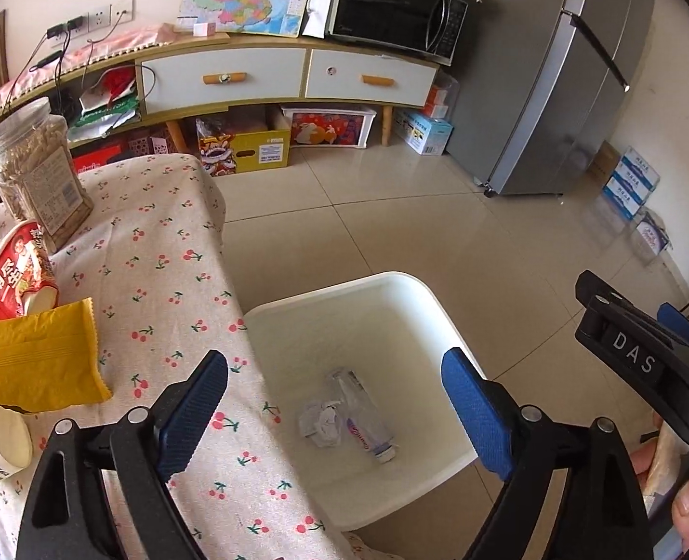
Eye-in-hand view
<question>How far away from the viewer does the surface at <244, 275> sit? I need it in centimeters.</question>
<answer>61.3cm</answer>
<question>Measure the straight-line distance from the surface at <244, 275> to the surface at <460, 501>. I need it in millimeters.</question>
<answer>635mm</answer>
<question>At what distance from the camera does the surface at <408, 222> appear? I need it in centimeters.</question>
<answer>83.2cm</answer>
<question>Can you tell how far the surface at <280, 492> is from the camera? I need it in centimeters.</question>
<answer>14.5cm</answer>
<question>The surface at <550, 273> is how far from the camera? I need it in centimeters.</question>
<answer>83.9cm</answer>
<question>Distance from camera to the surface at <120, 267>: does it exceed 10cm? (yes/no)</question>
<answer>yes</answer>
